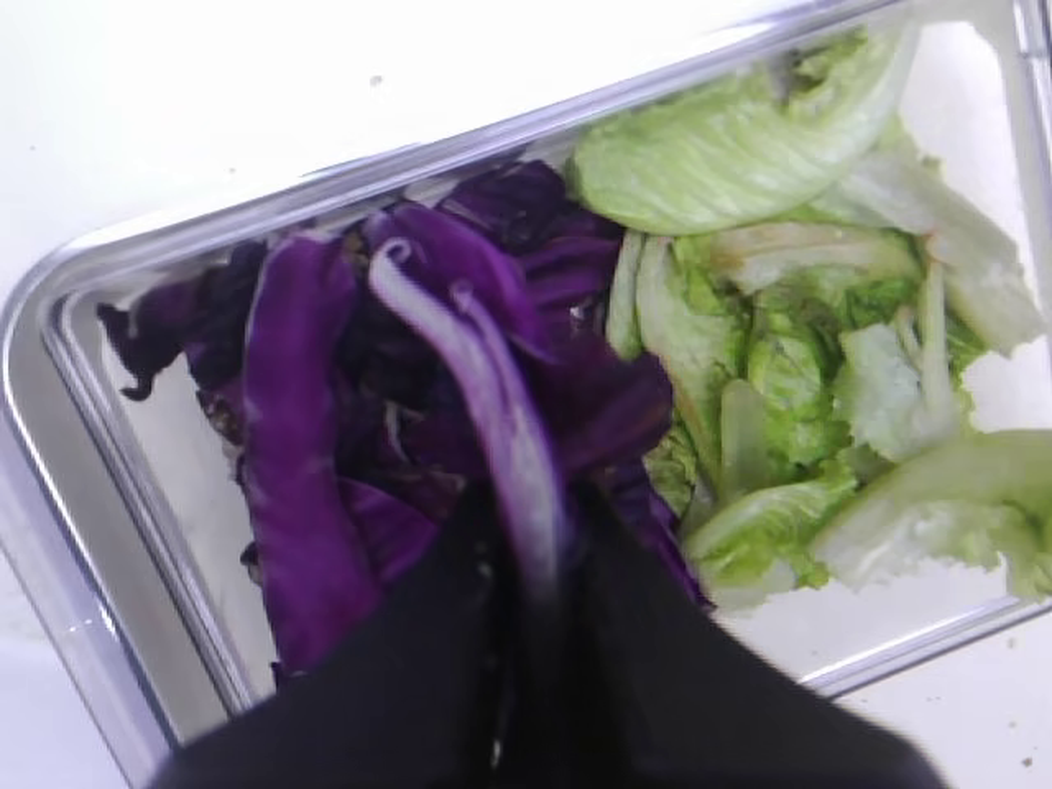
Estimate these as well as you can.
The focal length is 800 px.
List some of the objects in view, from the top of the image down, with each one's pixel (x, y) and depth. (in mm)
1. green lettuce piece: [756, 143]; 173 mm
2. green lettuce piece: [756, 257]; 175 mm
3. green lettuce piece: [985, 285]; 177 mm
4. green lettuce piece: [867, 304]; 182 mm
5. green lettuce piece: [622, 329]; 183 mm
6. green lettuce piece: [697, 332]; 188 mm
7. green lettuce piece: [965, 347]; 186 mm
8. green lettuce piece: [793, 364]; 188 mm
9. green lettuce piece: [895, 392]; 181 mm
10. green lettuce piece: [745, 444]; 194 mm
11. green lettuce piece: [673, 467]; 196 mm
12. green lettuce piece: [980, 500]; 169 mm
13. clear plastic container: [125, 526]; 194 mm
14. green lettuce piece: [756, 546]; 192 mm

